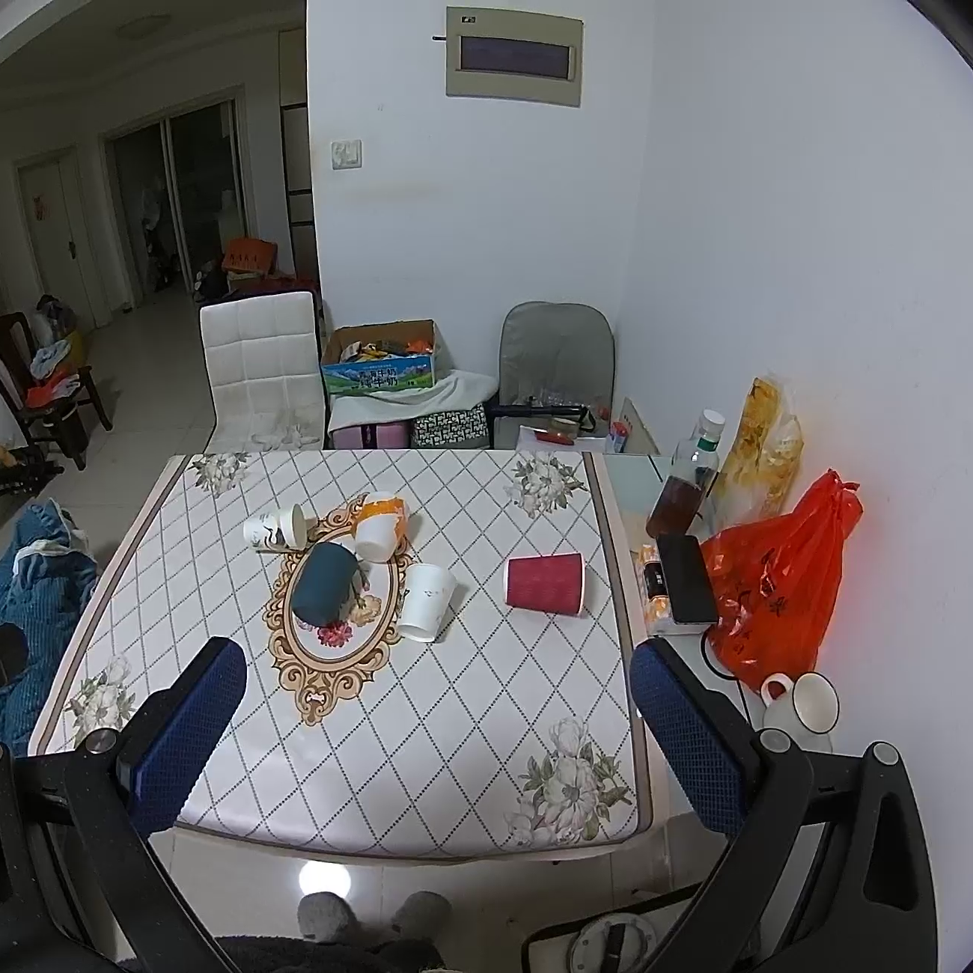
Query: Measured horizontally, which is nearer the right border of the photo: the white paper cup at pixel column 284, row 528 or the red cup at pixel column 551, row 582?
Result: the red cup
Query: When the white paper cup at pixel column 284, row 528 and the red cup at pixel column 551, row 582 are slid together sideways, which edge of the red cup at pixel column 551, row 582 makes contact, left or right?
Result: left
